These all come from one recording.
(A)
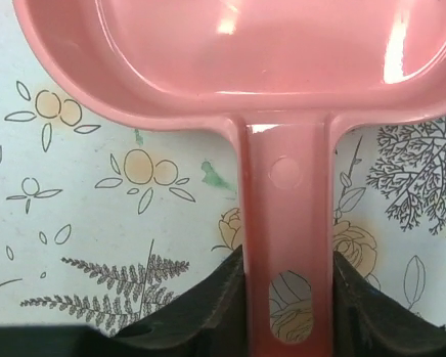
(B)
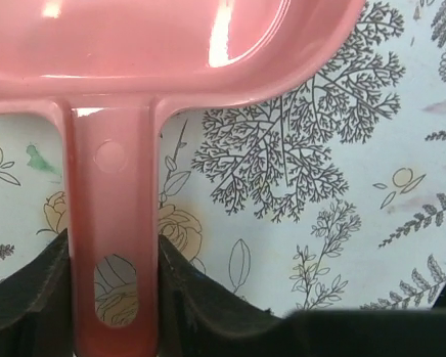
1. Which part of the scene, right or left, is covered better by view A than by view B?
Left
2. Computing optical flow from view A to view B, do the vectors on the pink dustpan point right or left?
Left
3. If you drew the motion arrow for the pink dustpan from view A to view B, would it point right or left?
Left
